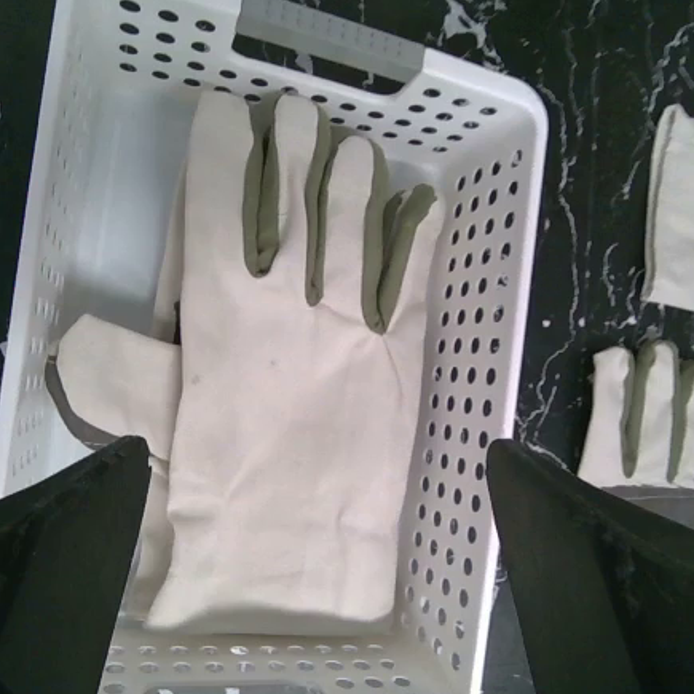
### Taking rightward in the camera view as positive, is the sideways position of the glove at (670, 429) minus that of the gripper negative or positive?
positive

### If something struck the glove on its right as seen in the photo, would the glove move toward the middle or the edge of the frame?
the middle

